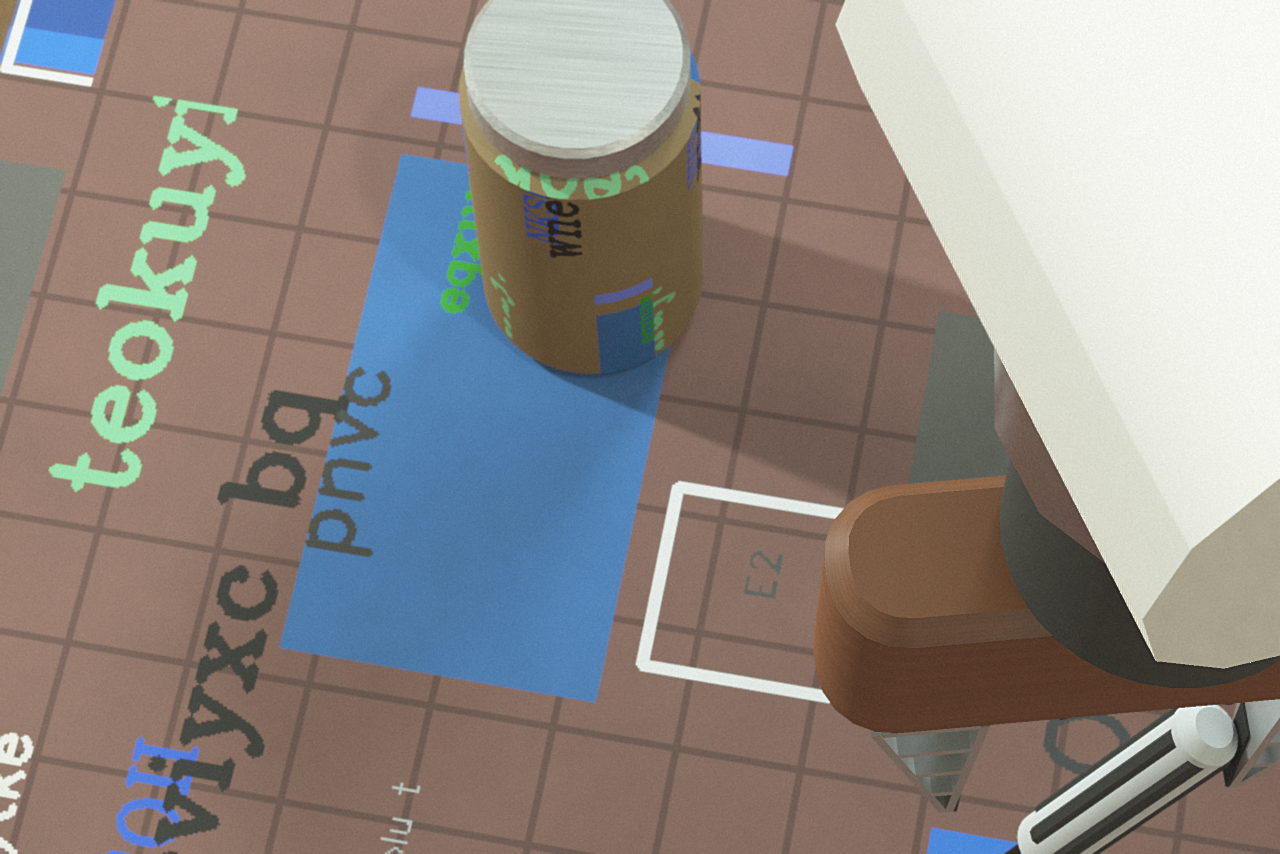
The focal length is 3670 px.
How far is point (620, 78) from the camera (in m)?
0.966
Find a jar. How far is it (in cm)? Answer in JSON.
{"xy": [585, 176], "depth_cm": 96.7}
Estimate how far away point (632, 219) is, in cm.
99.1
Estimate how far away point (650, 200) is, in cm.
98.7
